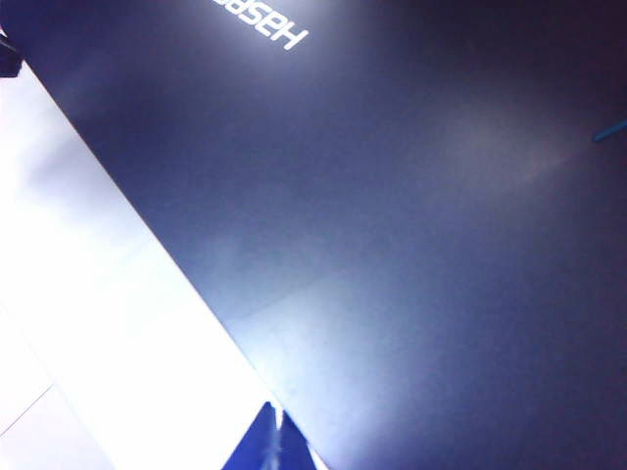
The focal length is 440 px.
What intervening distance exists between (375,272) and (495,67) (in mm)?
70

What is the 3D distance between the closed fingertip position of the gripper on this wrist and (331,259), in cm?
3.4

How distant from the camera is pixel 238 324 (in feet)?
0.313

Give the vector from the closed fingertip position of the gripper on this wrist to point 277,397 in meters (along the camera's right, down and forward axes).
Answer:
(0.001, -0.005, -0.009)

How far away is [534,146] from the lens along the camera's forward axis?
0.356 feet

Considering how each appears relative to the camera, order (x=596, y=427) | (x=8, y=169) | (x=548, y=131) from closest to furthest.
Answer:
(x=596, y=427), (x=548, y=131), (x=8, y=169)

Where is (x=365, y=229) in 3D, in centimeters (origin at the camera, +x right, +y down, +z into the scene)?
(1.1, -0.1, 10.2)

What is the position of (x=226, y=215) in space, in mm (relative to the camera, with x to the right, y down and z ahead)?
(-23, -4, 111)

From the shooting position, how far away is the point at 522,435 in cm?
8.0

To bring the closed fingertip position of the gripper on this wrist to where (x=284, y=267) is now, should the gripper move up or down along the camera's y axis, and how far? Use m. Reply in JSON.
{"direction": "up", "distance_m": 0.029}

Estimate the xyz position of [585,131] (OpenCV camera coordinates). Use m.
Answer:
(0.065, -0.025, 0.109)

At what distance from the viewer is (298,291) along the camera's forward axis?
0.097 metres

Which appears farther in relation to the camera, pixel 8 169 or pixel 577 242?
pixel 8 169

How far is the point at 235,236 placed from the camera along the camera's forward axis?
0.351 feet

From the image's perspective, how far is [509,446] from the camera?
79mm

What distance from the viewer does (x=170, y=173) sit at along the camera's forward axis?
12.1cm

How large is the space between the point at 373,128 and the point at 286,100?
0.092 feet

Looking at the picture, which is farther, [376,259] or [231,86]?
[231,86]

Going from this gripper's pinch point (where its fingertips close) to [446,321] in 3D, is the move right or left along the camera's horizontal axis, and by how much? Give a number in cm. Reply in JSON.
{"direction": "right", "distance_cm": 3.5}

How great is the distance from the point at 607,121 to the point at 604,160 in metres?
0.012

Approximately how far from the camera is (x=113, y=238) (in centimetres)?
17.7

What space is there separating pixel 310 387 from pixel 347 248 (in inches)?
1.22

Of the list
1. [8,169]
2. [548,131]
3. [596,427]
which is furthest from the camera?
[8,169]

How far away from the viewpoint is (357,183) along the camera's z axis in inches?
4.30

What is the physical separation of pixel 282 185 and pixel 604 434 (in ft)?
0.274

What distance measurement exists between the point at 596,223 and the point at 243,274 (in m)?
0.078

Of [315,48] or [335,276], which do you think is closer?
[335,276]
